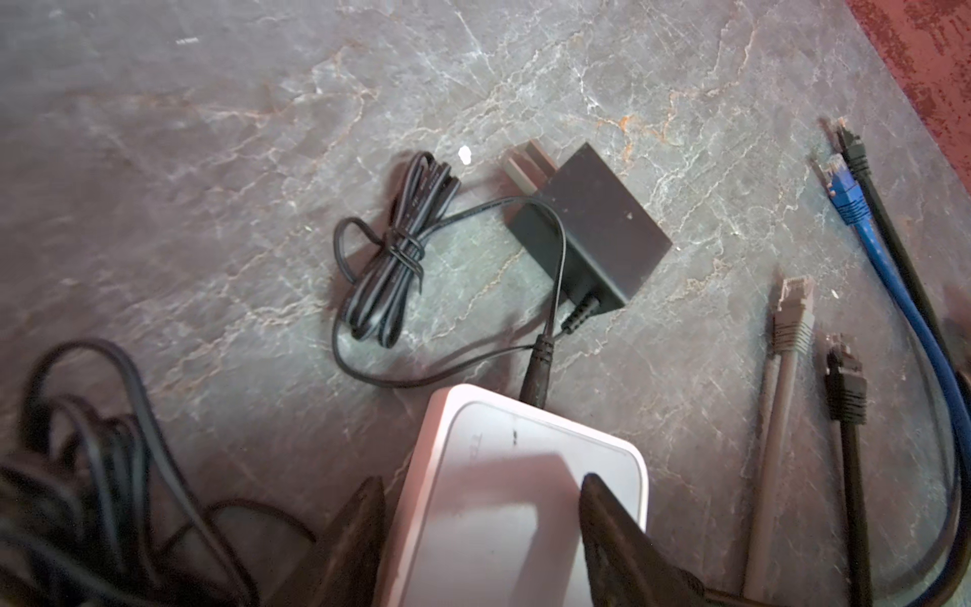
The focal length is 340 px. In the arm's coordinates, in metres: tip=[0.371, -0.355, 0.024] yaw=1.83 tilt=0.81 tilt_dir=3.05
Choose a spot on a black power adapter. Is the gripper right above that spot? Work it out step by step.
Black power adapter: at (618, 245)
Spot straight below the gripper: (478, 499)
Gap right in the picture ~ 0.049 m
Gap up in the picture ~ 0.073 m
Picture right, in the arm's axes = (cos(yaw), sin(yaw)) = (cos(1.83), sin(1.83)) = (-0.256, 0.967)
Picture up, in the arm's axes = (-sin(yaw), cos(yaw)) = (-0.967, -0.256)
Move = gap right * picture right + gap up * picture up = 0.049 * (-0.256, 0.967) + 0.073 * (-0.967, -0.256) = (-0.083, 0.029) m
New position = tip + move = (0.371, -0.355) + (-0.083, 0.029) = (0.288, -0.326) m
Distance to move = sqrt((-0.083)**2 + 0.029**2) = 0.088 m
Lined up (within 0.02 m)? 0.088 >= 0.02, so no
